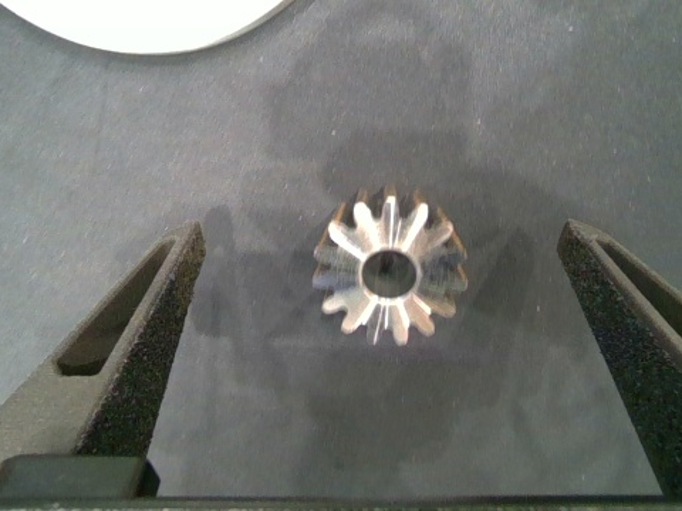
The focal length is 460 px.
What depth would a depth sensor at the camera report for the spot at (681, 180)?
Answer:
around 13.2 centimeters
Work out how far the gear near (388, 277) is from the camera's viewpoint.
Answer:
around 12.9 centimeters
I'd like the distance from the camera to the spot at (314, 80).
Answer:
around 13.5 centimeters
